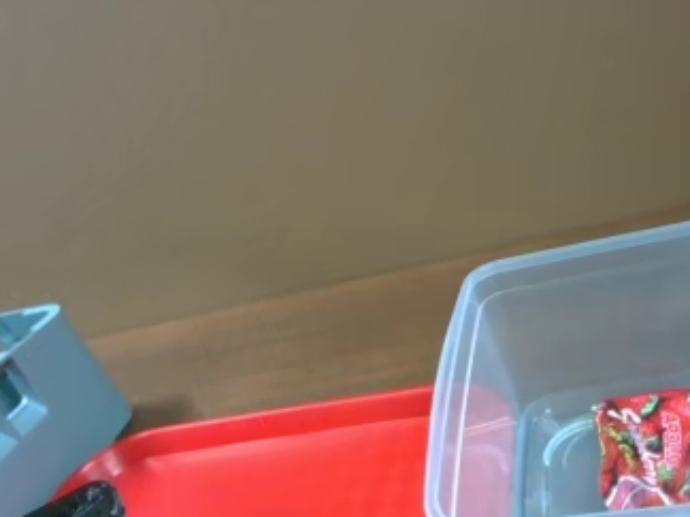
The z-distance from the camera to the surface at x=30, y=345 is 50.3 cm.
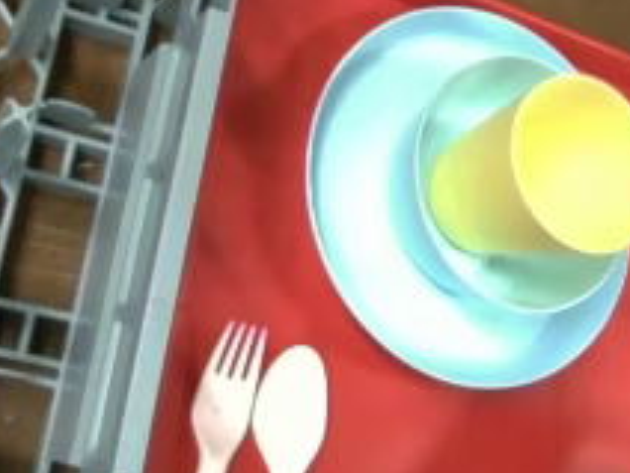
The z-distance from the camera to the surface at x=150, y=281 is 31.1 cm.
